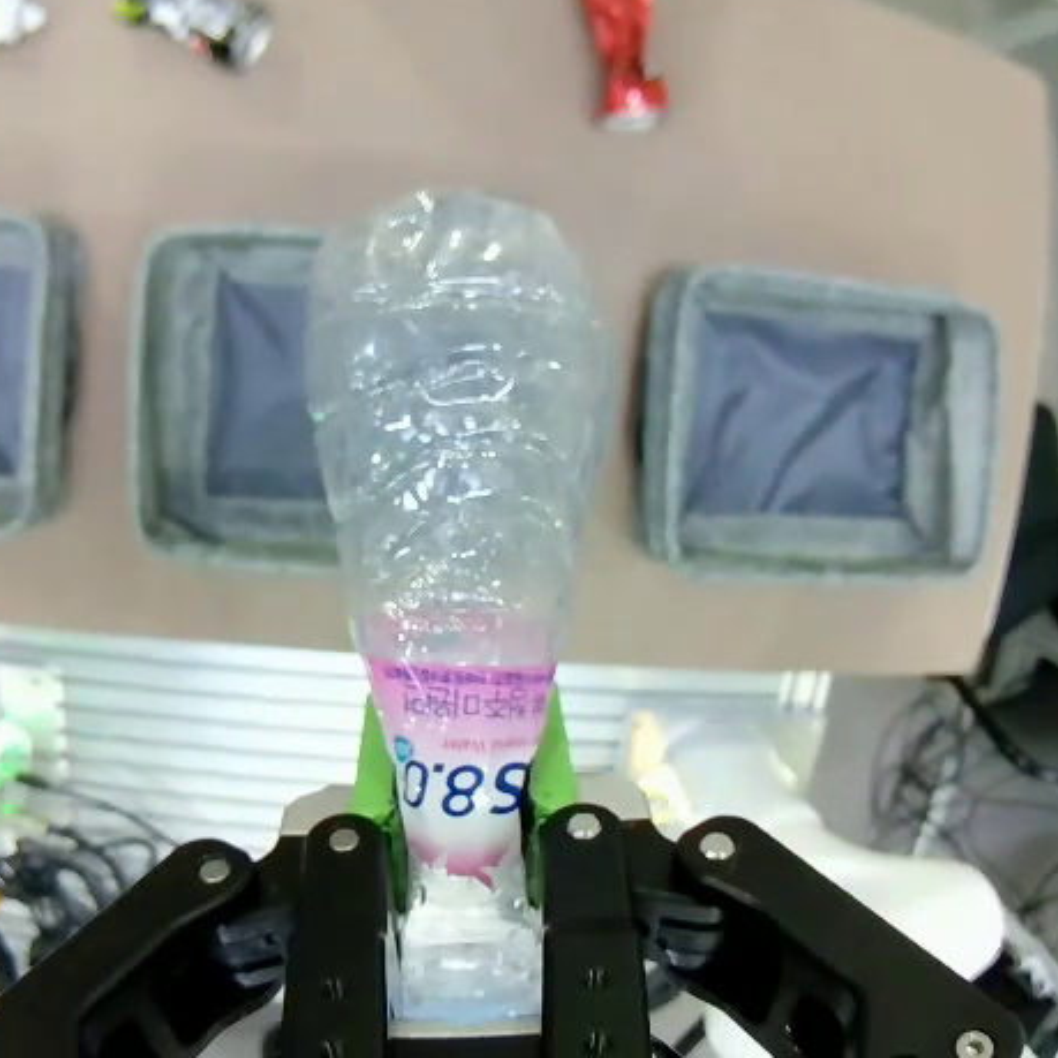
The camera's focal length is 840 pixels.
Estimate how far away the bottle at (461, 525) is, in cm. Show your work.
Actual span ≈ 10.5 cm
Endpoints: (461, 194), (461, 874)
Span in the image = 874 - 194 = 680 px
Depth = focal length × actual span / span in the image = 840 × 10.5 / 680 = 13.0 cm
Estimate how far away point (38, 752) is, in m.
0.788
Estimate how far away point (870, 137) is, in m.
0.596
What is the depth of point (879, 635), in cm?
69.9
